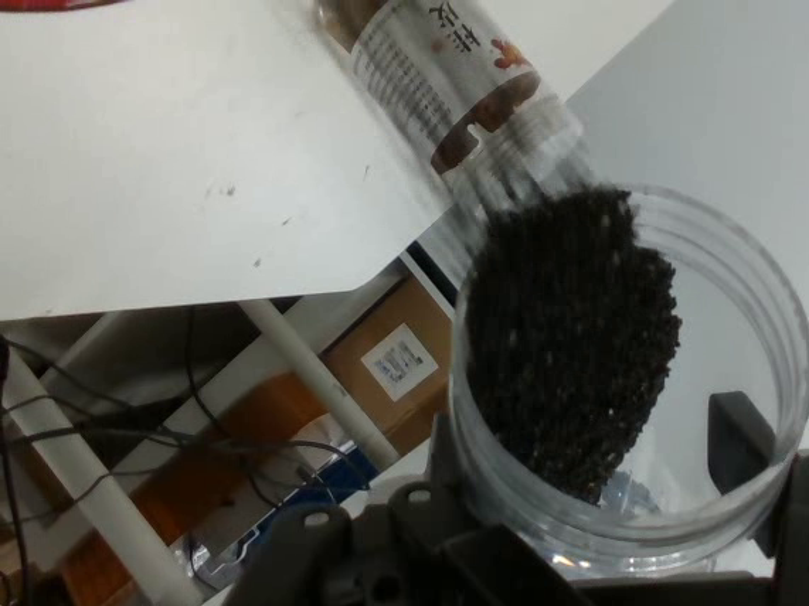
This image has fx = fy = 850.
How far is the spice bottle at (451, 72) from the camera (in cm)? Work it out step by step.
Physical size ≈ 6.0 cm
Endpoints: (393, 120), (502, 32)
Apparent size = √((502 - 393)² + (120 - 32)²) = 140 px
Depth = focal length · physical size / apparent size = 850 · 6.0 / 140 = 36.4 cm
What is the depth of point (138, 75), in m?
0.341
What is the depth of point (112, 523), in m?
0.808
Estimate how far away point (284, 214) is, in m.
0.571
